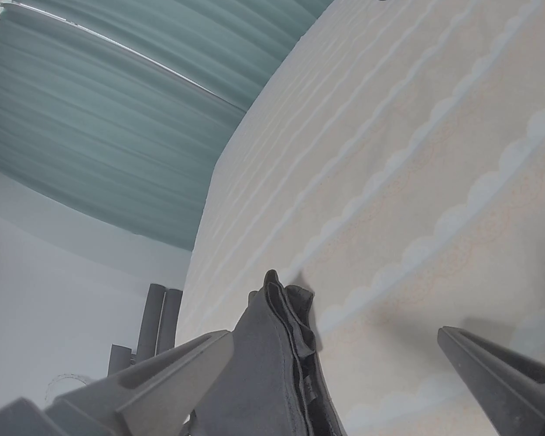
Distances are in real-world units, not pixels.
Query: Based on this photo, what's the distance between point (203,186) and point (415,164)? Roughly is fine.
Result: Approximately 202 centimetres.
Query: In terms of distance from the camera, does point (415,164) exceed point (396,137)? Write 1 for yes and 0 for no.
Result: 0
Query: Guess how far point (183,121) is from the lens. Roughly is fine.
Result: Approximately 161 centimetres.
